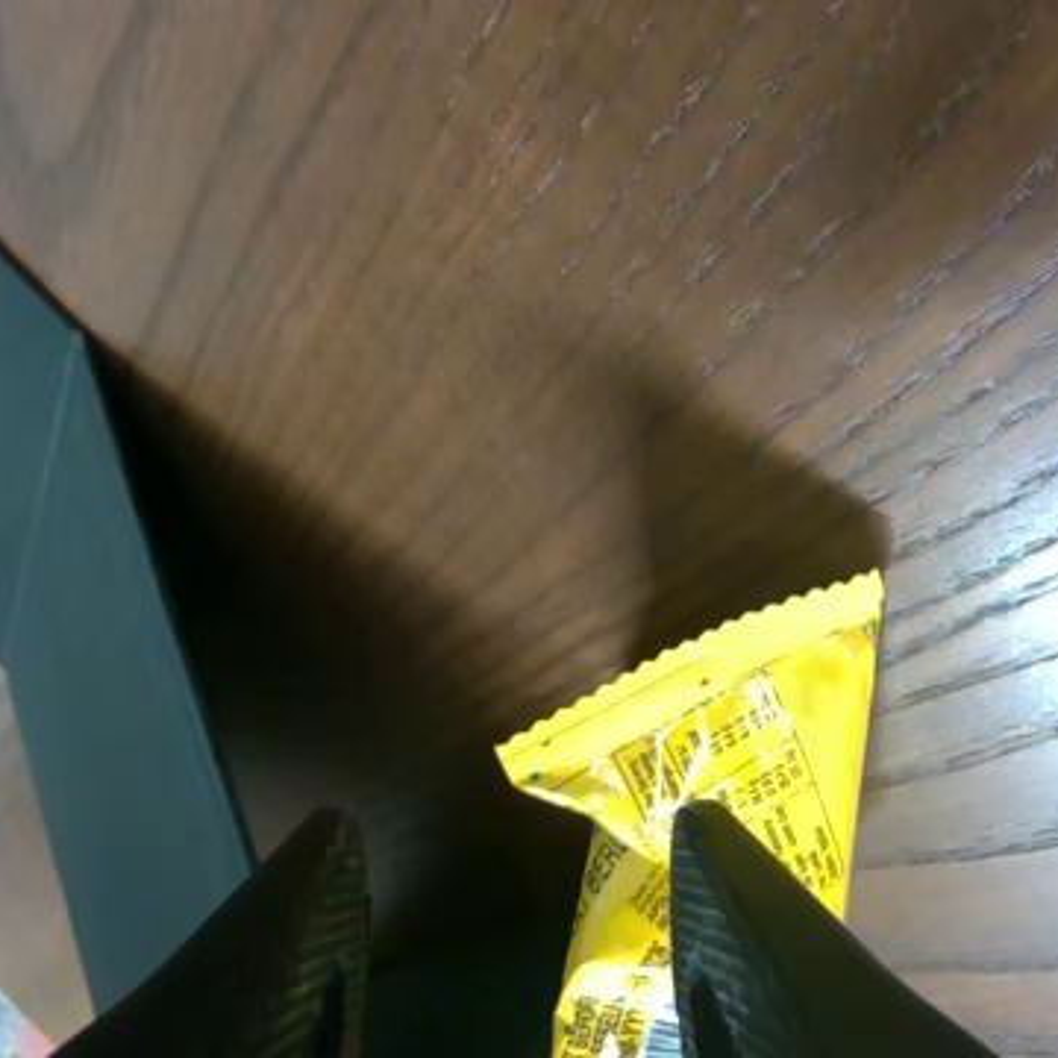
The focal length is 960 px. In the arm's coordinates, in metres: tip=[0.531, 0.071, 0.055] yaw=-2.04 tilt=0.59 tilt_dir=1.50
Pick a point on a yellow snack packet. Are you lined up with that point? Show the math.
Yellow snack packet: pixel (727, 724)
Going straight down, the gripper lands at: (669, 639)
Offset right in the image ~ 0.010 m
Offset up in the image ~ -0.008 m
Image right, in the arm's axes = (cos(yaw), sin(yaw)) = (cos(-2.04), sin(-2.04)) = (-0.452, -0.892)
Image up, in the arm's axes = (-sin(yaw), cos(yaw)) = (0.892, -0.452)
Move = offset right * image right + offset up * image up = 0.010 * (-0.452, -0.892) + (-0.008) * (0.892, -0.452) = (-0.012, -0.005) m
Target = tip + move = (0.531, 0.071) + (-0.012, -0.005) = (0.519, 0.066) m
Distance to move = sqrt((-0.012)**2 + (-0.005)**2) = 0.013 m
Lined up (within 0.02 m)? 0.013 < 0.02, so yes
